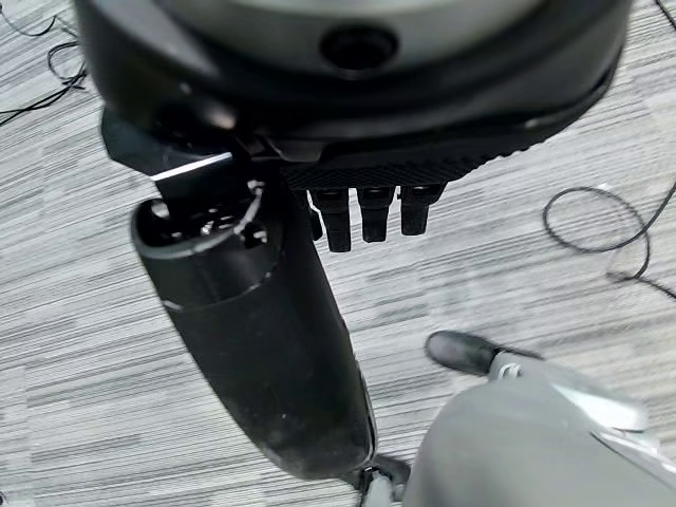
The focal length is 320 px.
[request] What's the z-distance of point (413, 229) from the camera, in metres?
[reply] 0.159 m
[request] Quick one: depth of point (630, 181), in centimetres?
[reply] 55.1 cm
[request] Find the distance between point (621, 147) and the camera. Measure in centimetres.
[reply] 56.1 cm
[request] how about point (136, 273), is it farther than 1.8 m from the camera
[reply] No
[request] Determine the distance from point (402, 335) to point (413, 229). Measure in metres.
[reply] 0.466 m
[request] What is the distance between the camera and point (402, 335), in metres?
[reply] 0.592 m
